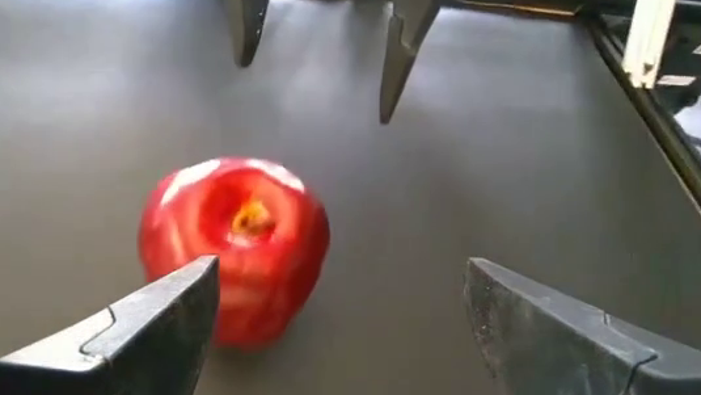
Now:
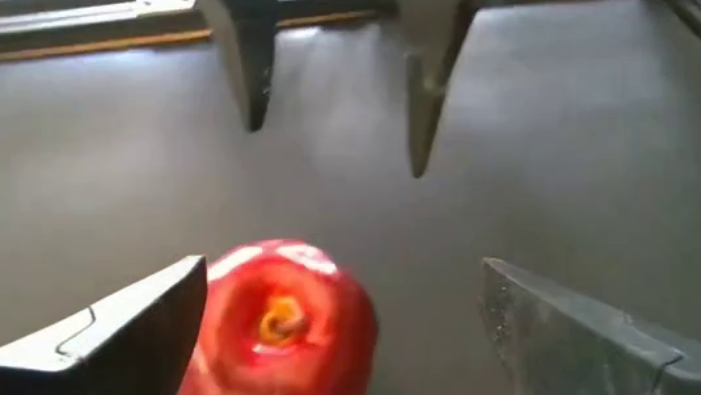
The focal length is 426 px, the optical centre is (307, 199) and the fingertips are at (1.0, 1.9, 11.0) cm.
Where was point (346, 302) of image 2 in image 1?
[307, 214]
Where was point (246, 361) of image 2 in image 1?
[218, 245]
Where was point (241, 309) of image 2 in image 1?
[217, 205]
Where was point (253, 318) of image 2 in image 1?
[227, 214]
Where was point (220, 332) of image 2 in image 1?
[198, 220]
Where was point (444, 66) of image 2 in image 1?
[420, 33]
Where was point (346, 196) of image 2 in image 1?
[307, 140]
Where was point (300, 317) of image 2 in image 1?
[267, 219]
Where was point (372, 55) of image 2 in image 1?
[343, 26]
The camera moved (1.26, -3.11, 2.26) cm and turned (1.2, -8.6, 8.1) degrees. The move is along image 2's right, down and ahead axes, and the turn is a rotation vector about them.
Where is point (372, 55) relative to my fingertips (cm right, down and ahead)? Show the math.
In image 1: (343, 26)
Lens distortion: small
With the camera's turn undone = (343, 26) rotated by (-1.2, 8.6, -8.1) degrees = (383, 25)
Disparity in y = 25 - 55 = -30 px
Pixels from centre = 25 - 199 = -174 px
Depth = (focal length * move down - pixels from centre * move ahead) / disparity = (426 * (-3.11) - (-174) * 2.26) / (-30) = (-1324.86 - (-393.24)) / (-30) = -931.62 / (-30) = 31.1 cm
Right of the camera = (x - centre x) * depth / focal length = (372 - 307) * 31.1 / 426 = 4.7 cm
Down from the camera = (y - centre y) * depth / focal length = (55 - 199) * 31.1 / 426 = -10.5 cm
From the fingertips = (right, down, depth) - fingertips = (4.7, -10.5, 31.1) - (1.0, 1.9, 11.0) = (3.7, -12.4, 20.1) cm
Is that point where the fingertips would close? no
